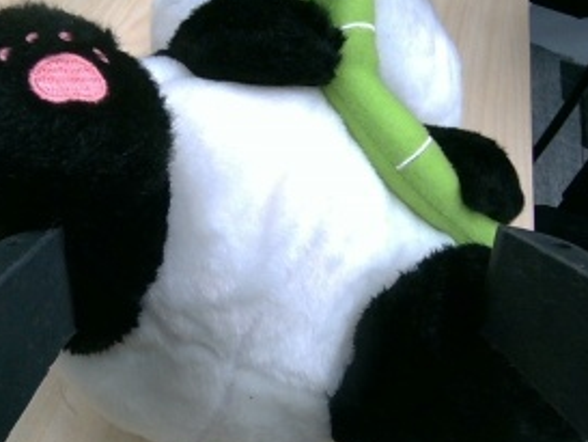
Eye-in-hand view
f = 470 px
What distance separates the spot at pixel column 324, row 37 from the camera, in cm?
approx. 12.4 cm
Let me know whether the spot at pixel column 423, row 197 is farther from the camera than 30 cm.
no
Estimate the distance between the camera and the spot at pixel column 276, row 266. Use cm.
approx. 11.2 cm
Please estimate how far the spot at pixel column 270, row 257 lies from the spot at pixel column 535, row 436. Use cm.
approx. 6.6 cm
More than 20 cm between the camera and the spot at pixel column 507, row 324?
no
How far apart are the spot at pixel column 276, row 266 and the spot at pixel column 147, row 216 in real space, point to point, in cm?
approx. 3.3 cm
